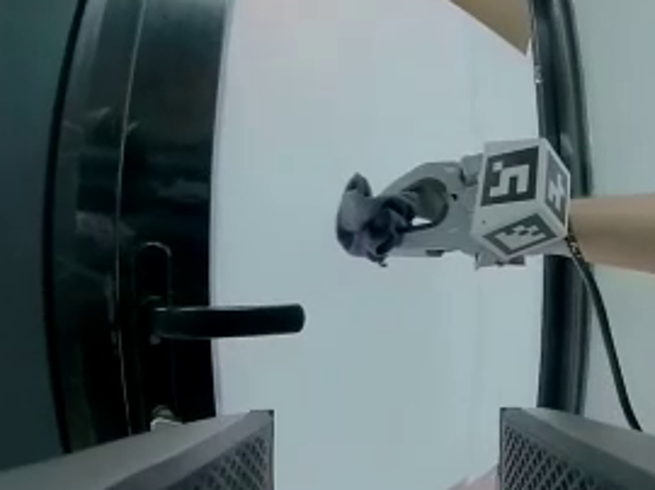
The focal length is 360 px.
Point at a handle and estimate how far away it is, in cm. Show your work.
Pixel: (229, 323)
Opposite edges: (153, 324), (304, 321)
Apparent size = √((304 − 153)² + (324 − 321)²) = 151 px
Physical size ≈ 11.7 cm
Distance = focal length × physical size ÷ apparent size = 360 × 11.7 ÷ 151 = 27.9 cm
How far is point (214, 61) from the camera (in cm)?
29.9
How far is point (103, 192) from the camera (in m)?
0.222
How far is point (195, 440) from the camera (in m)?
0.066
